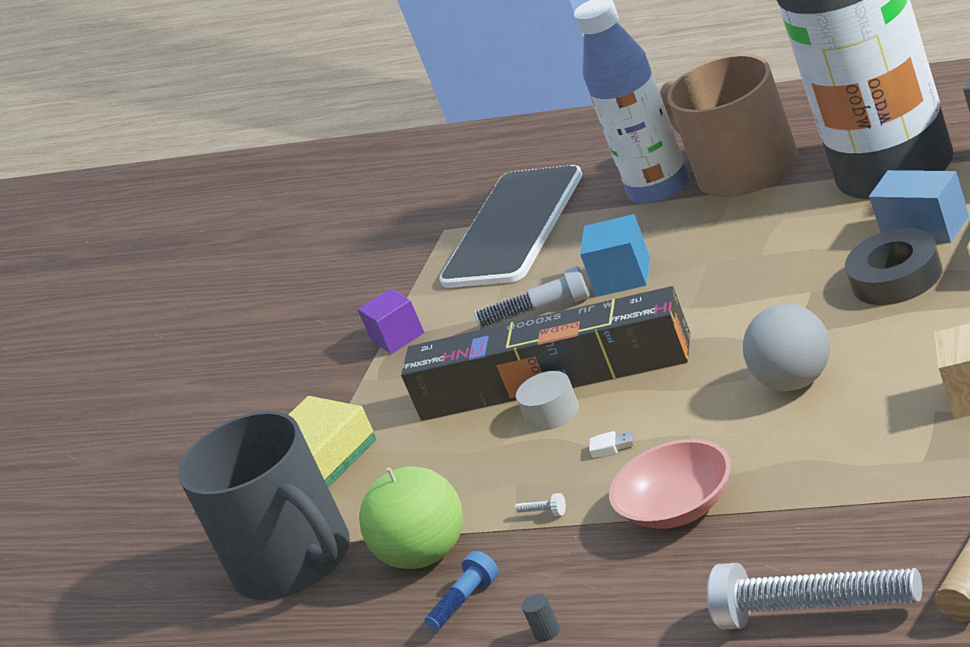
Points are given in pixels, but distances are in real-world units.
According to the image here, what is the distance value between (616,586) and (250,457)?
292 millimetres

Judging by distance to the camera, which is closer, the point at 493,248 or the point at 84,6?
the point at 493,248

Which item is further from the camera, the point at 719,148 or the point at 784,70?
the point at 784,70

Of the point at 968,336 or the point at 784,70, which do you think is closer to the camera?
the point at 968,336

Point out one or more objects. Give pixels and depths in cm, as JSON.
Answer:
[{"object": "block", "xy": [614, 255], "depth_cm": 187.7}, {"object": "bowl", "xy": [671, 483], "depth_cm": 167.2}]

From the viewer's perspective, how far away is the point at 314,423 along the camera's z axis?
72.01 inches

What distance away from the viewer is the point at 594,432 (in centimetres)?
175.7

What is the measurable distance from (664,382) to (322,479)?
0.794 ft

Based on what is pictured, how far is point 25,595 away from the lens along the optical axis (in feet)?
6.02

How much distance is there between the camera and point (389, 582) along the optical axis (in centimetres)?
169.8

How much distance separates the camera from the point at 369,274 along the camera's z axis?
204.5cm

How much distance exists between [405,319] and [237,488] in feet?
0.95

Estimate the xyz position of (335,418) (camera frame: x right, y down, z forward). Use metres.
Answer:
(-0.104, 0.066, 1.825)

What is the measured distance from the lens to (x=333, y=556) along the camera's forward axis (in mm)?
1686

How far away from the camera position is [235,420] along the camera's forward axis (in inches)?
68.83

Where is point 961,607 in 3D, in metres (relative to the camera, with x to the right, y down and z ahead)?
(0.266, 0.159, 1.467)

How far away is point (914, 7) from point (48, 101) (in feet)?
4.87

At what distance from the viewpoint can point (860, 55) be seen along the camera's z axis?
1.81 m
